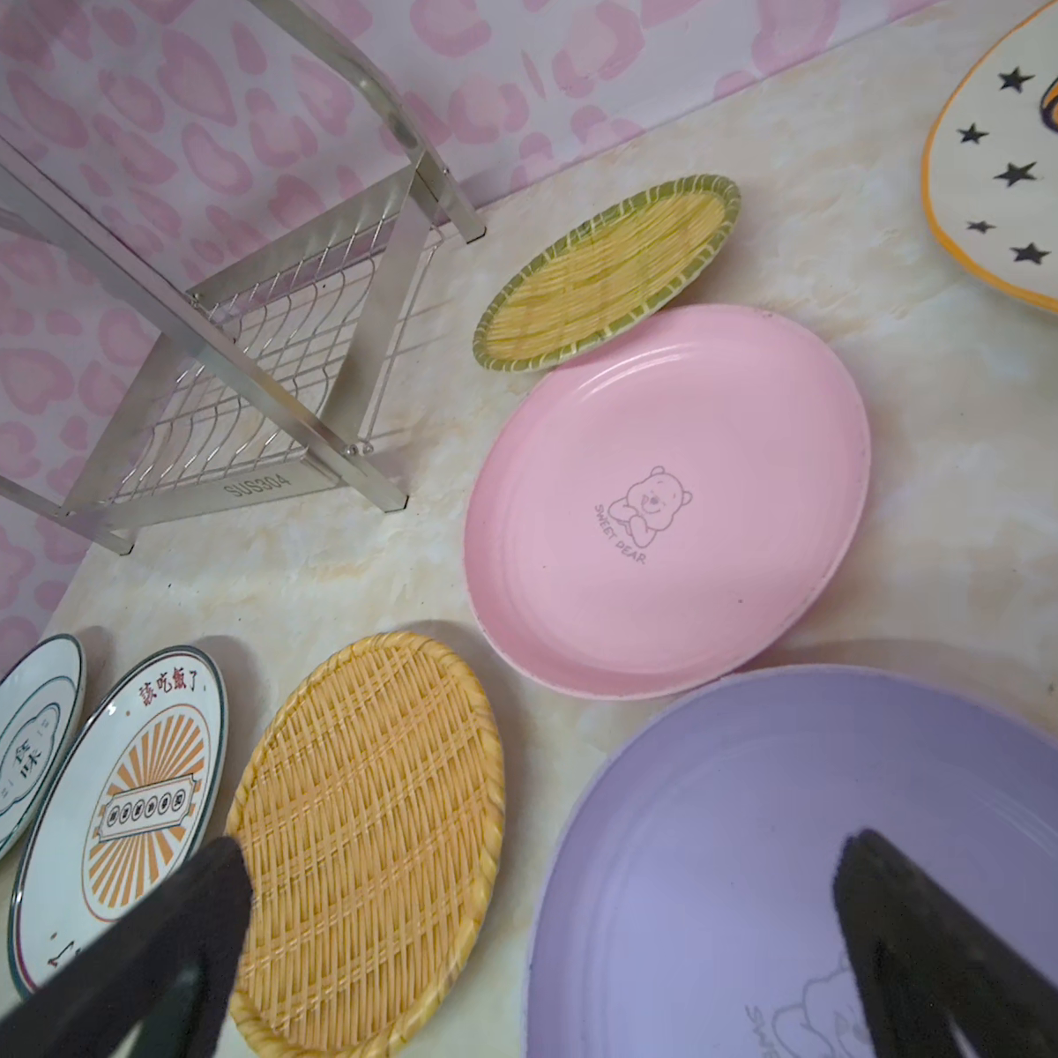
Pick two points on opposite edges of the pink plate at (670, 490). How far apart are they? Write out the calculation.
Physical span ≈ 19.9 cm
Opposite edges: (474, 610), (861, 402)
Span in pixels = √((861 − 474)² + (610 − 402)²) = 439 px
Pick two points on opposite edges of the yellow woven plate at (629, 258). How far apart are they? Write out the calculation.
Physical span ≈ 17.6 cm
Opposite edges: (476, 359), (738, 190)
Span in pixels = √((738 − 476)² + (359 − 190)²) = 312 px
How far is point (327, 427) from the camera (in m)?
0.357
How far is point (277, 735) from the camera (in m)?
0.338
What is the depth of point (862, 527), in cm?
24.7
